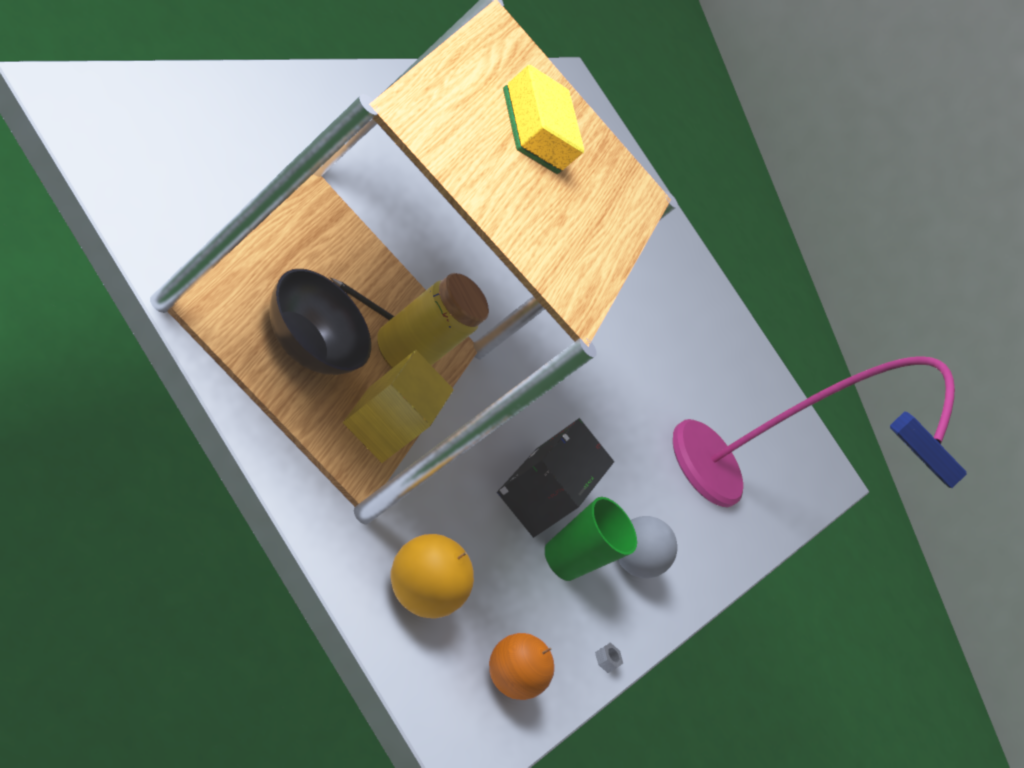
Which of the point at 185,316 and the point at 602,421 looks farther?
the point at 602,421

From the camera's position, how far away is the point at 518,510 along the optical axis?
1658mm

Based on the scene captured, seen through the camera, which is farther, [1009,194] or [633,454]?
[1009,194]

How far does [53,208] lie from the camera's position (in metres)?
2.70

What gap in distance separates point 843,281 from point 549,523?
360.9cm

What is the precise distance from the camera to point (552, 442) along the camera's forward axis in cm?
170.0

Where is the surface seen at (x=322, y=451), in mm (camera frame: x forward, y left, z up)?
(1479, 180, -64)

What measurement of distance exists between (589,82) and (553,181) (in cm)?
104.0

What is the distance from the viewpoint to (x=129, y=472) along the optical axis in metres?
2.49

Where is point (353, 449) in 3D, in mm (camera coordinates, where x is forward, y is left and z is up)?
(1515, 154, -64)

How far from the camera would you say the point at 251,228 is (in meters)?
1.36

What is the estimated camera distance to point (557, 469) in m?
1.64

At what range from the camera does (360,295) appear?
165.3 cm

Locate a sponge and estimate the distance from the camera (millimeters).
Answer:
(543, 120), 1419 millimeters

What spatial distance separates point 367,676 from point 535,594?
28.8cm

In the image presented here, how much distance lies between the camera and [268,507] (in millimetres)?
1394

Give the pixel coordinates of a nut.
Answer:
(609, 657)

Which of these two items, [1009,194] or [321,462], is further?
[1009,194]

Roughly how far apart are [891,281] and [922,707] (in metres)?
1.47
